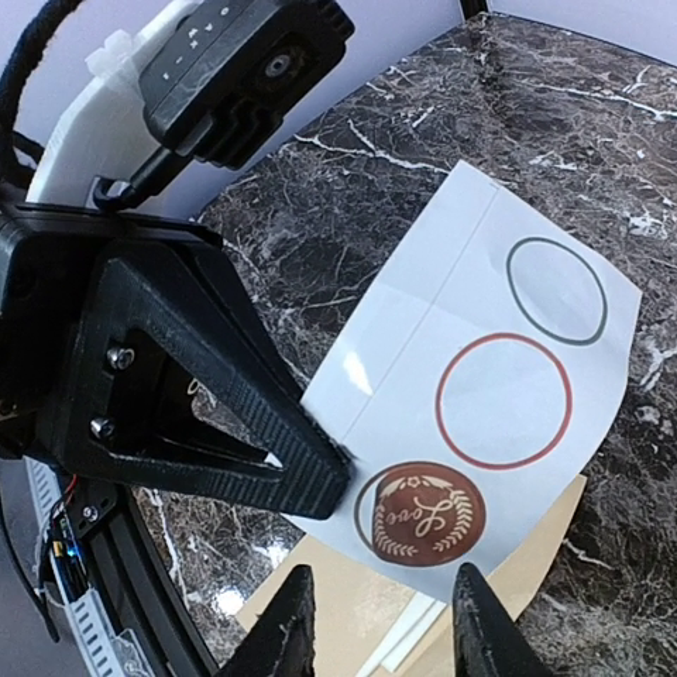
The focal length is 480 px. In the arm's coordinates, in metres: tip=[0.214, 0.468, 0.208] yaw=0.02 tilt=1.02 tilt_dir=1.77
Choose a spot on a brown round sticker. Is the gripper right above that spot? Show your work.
Brown round sticker: at (426, 515)
Going straight down, the gripper lands at: (409, 587)
Error right in the image ≈ 0.007 m
Error up in the image ≈ 0.017 m
Image right, in the arm's axes = (cos(yaw), sin(yaw)) = (cos(0.02), sin(0.02)) = (1.000, 0.020)
Image up, in the arm's axes = (-sin(yaw), cos(yaw)) = (-0.020, 1.000)
Move = error right × image right + error up × image up = 0.007 × (1.000, 0.020) + 0.017 × (-0.020, 1.000) = (0.007, 0.017) m
Target = tip + move = (0.214, 0.468) + (0.007, 0.017) = (0.221, 0.485) m
Distance to move = √(0.007² + 0.017²) = 0.018 m
Lined up (within 0.02 m)? 0.018 < 0.02, so yes
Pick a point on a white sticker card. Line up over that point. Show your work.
White sticker card: at (487, 373)
Going straight down, the gripper lands at: (409, 587)
Error right in the image ≈ 0.026 m
Error up in the image ≈ 0.045 m
Image right, in the arm's axes = (cos(yaw), sin(yaw)) = (cos(0.02), sin(0.02)) = (1.000, 0.020)
Image up, in the arm's axes = (-sin(yaw), cos(yaw)) = (-0.020, 1.000)
Move = error right × image right + error up × image up = 0.026 × (1.000, 0.020) + 0.045 × (-0.020, 1.000) = (0.025, 0.046) m
Target = tip + move = (0.214, 0.468) + (0.025, 0.046) = (0.239, 0.514) m
Distance to move = √(0.025² + 0.046²) = 0.052 m
Lined up to begin with (within 0.02 m)? 0.052 ≥ 0.02, so no
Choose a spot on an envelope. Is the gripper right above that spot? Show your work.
Envelope: at (354, 621)
Going straight down, the gripper lands at: (409, 587)
Error right in the image ≈ -0.075 m
Error up in the image ≈ -0.015 m
Image right, in the arm's axes = (cos(yaw), sin(yaw)) = (cos(0.02), sin(0.02)) = (1.000, 0.020)
Image up, in the arm's axes = (-sin(yaw), cos(yaw)) = (-0.020, 1.000)
Move = error right × image right + error up × image up = -0.075 × (1.000, 0.020) + (-0.015) × (-0.020, 1.000) = (-0.075, -0.017) m
Target = tip + move = (0.214, 0.468) + (-0.075, -0.017) = (0.139, 0.451) m
Distance to move = √((-0.075)² + (-0.017)²) = 0.077 m
Lined up (within 0.02 m)? 0.077 ≥ 0.02, so no
